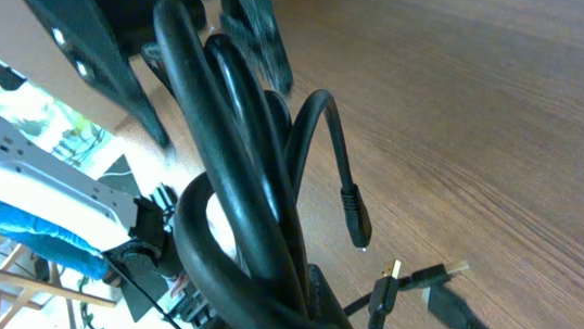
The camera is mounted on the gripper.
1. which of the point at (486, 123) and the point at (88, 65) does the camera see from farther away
the point at (486, 123)
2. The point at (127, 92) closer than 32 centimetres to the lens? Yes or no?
yes
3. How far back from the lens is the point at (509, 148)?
45.0 centimetres
